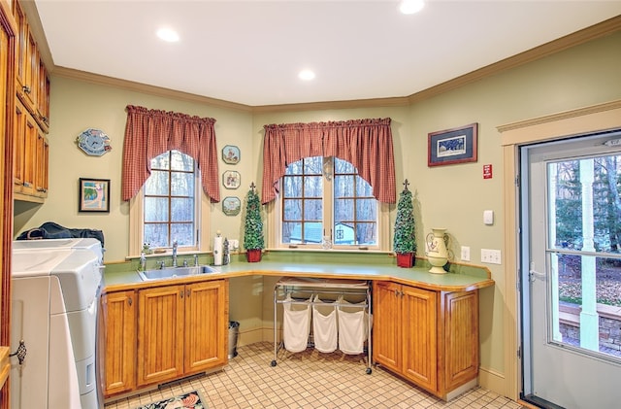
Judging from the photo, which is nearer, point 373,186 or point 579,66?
point 579,66

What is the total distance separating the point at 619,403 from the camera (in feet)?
7.09

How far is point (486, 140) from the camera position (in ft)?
9.23

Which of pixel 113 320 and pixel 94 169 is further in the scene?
pixel 94 169

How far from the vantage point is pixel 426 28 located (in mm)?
2203

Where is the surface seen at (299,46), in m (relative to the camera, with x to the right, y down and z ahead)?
(-0.08, -1.17, 2.43)

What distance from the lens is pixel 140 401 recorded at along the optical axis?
8.45ft

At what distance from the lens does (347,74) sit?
292cm

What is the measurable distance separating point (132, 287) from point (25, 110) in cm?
138

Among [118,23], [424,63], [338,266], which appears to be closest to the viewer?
[118,23]

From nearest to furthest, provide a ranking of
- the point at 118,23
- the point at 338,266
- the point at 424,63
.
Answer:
the point at 118,23 → the point at 424,63 → the point at 338,266

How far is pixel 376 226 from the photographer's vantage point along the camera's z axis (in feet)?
11.8

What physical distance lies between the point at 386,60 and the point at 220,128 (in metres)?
1.91

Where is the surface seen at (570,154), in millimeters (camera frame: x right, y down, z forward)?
(1878, -358, 2377)

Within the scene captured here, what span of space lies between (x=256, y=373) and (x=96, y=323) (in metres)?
1.81

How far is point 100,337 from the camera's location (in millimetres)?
1723

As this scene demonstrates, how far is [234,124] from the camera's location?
12.2 feet

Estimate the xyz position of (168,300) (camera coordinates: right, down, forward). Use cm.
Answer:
(-117, 79, 271)

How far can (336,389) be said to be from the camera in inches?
108

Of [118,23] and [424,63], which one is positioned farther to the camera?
[424,63]

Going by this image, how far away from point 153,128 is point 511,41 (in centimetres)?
312

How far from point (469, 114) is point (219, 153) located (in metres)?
2.53

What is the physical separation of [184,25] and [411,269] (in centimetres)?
276
